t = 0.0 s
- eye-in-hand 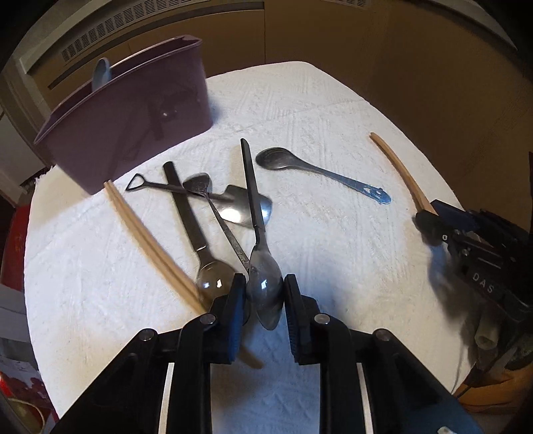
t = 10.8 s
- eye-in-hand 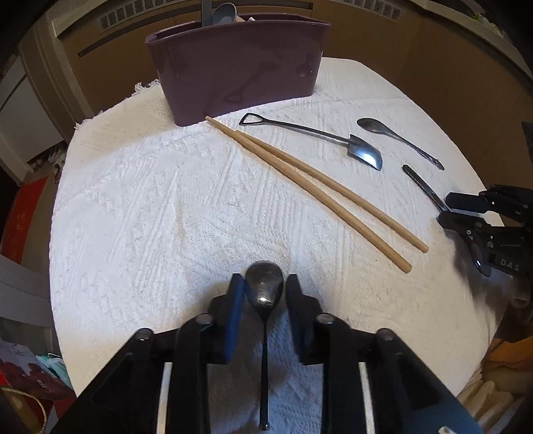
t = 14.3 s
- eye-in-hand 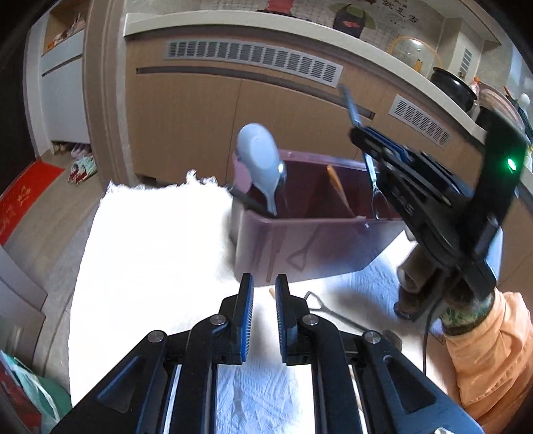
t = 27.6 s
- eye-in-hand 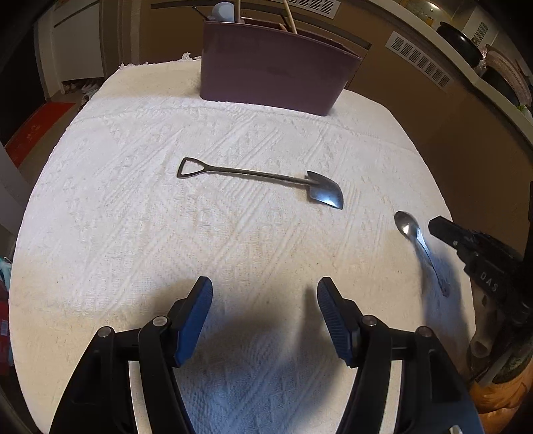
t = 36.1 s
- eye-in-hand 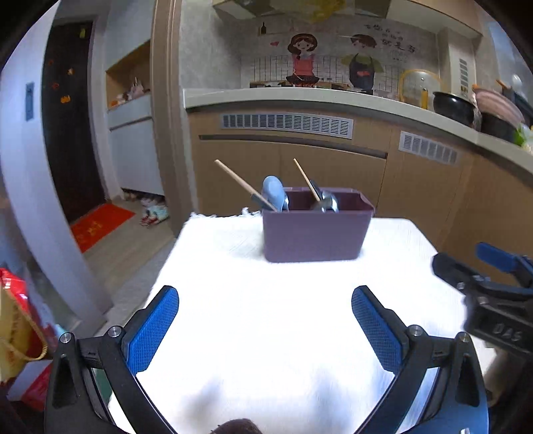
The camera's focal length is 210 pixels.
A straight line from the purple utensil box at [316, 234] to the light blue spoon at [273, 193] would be 9.9 centimetres long.
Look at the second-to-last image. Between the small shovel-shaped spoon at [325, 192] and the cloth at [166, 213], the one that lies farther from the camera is the small shovel-shaped spoon.
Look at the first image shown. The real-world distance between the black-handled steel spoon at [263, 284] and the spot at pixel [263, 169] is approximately 11.3 centimetres.
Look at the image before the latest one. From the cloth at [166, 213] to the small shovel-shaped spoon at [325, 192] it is 13.4 centimetres.
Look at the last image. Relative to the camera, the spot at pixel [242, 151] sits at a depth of 90.1 centimetres.
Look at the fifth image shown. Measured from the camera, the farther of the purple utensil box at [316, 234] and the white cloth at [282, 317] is the purple utensil box.
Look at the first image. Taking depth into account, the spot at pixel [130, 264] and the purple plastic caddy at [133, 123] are 12.9 centimetres apart.
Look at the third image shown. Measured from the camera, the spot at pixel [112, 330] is 13.5 centimetres away.
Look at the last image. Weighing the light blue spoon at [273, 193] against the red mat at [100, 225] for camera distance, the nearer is the light blue spoon.
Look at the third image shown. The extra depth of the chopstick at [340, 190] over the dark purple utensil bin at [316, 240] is 3.0 centimetres.
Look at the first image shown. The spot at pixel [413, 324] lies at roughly 12.2 centimetres from the camera.
